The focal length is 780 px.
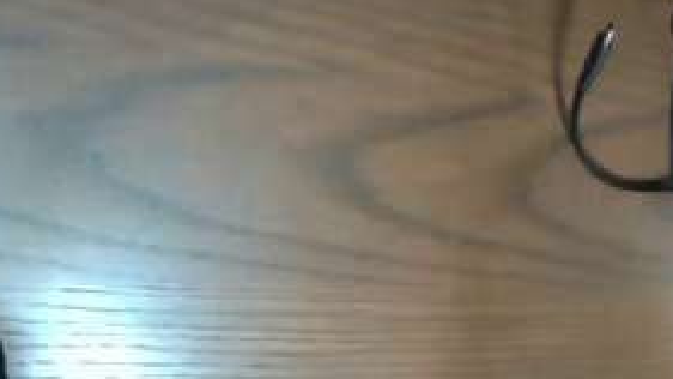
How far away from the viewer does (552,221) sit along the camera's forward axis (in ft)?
1.29

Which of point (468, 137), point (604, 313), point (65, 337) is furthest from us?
point (604, 313)

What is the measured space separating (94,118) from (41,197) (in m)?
0.04

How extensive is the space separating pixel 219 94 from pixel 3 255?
10.1 cm

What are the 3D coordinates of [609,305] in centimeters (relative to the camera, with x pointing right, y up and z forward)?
(14.8, -6.2, 42.7)

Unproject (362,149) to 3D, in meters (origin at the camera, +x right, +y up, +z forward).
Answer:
(0.012, 0.018, 0.342)

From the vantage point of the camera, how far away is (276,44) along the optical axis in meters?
0.31

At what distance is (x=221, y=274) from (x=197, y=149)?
5.7 cm

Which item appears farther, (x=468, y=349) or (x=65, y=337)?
(x=468, y=349)

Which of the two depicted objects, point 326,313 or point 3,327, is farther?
point 326,313

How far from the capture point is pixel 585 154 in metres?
0.39

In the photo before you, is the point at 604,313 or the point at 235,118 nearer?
the point at 235,118

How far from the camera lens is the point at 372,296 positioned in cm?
36.9

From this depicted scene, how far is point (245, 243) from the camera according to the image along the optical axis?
33.6 centimetres

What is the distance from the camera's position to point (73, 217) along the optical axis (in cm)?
30.7

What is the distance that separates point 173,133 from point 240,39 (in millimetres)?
45

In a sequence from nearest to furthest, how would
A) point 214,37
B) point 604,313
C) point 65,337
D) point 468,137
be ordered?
point 214,37 < point 65,337 < point 468,137 < point 604,313

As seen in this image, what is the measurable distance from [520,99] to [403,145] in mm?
63

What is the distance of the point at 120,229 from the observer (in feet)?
1.03

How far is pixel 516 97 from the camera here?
0.36m

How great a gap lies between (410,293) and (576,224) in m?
0.10

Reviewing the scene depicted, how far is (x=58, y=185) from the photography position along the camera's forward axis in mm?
300

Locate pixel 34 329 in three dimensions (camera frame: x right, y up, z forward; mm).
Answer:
(-119, -54, 317)
